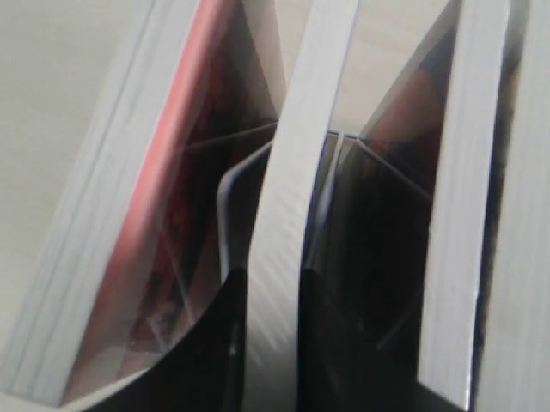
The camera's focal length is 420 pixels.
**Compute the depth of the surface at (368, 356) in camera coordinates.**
7.7 cm, roughly.

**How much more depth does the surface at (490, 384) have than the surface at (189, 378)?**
About 2.0 cm.

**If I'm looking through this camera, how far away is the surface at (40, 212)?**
Approximately 30.5 cm.

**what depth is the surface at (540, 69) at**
10.3 cm from the camera.

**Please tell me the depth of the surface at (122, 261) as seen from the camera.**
I'd say 9.8 cm.

